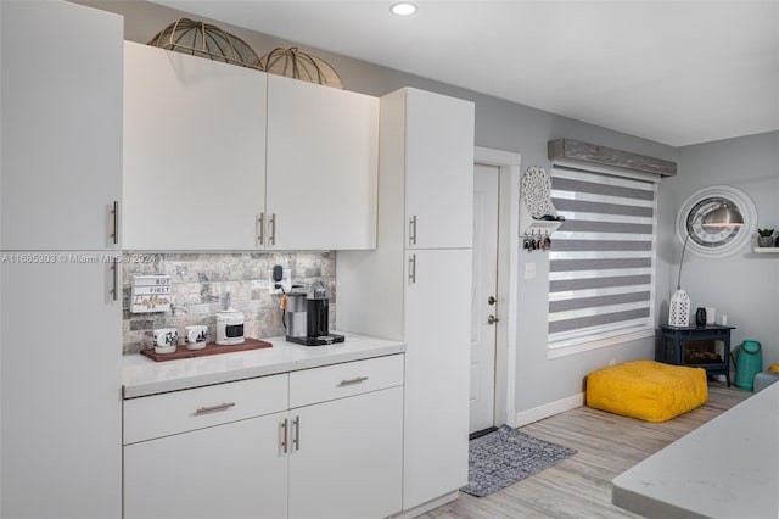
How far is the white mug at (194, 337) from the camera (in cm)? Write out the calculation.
Edges: (196, 324), (196, 349)
Actual span ≈ 11.5 cm
Span in pixels = 349 - 324 = 25 px
Focal length ≈ 550 px
Distance = focal length * actual span / span in pixels = 550 * 11.5 / 25 = 253.0 cm
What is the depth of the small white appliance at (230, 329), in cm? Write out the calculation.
Edges: (230, 309), (230, 345)
Actual span ≈ 17.0 cm
Span in pixels = 345 - 309 = 36 px
Distance = focal length * actual span / span in pixels = 550 * 17.0 / 36 = 259.7 cm
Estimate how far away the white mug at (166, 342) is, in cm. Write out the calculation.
Edges: (165, 327), (165, 353)
Actual span ≈ 11.5 cm
Span in pixels = 353 - 327 = 26 px
Distance = focal length * actual span / span in pixels = 550 * 11.5 / 26 = 243.3 cm
